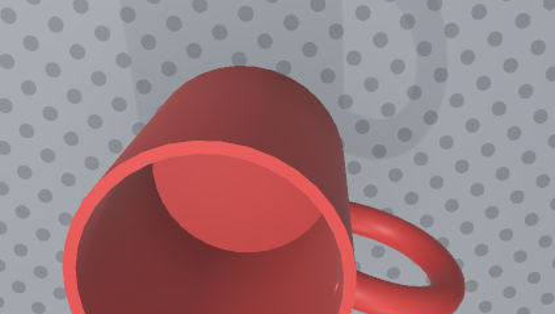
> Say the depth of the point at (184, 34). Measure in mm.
The depth is 259 mm.
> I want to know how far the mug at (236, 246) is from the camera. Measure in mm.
I'd estimate 275 mm.
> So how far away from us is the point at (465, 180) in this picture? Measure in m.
Estimated at 0.267 m.
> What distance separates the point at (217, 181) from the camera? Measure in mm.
Its depth is about 268 mm.
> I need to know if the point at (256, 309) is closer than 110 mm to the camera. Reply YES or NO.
NO
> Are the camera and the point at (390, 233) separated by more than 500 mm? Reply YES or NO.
NO
